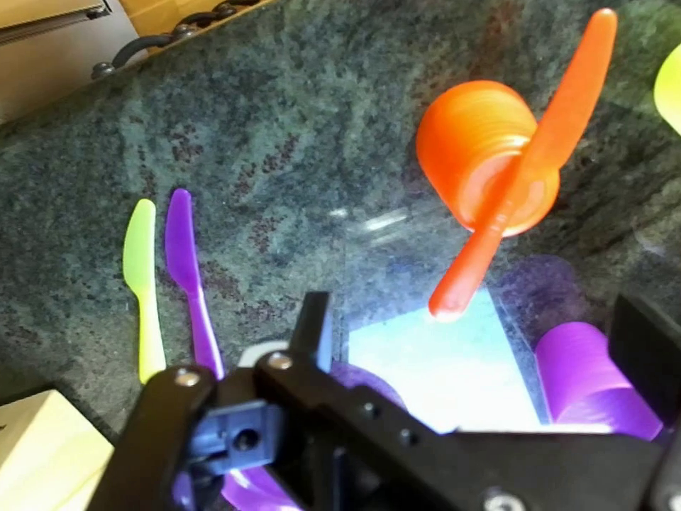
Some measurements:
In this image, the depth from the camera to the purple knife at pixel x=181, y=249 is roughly 0.381 m.
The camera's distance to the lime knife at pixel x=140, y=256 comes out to 0.386 m.
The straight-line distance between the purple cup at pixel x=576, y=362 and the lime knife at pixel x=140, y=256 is 0.324 m.
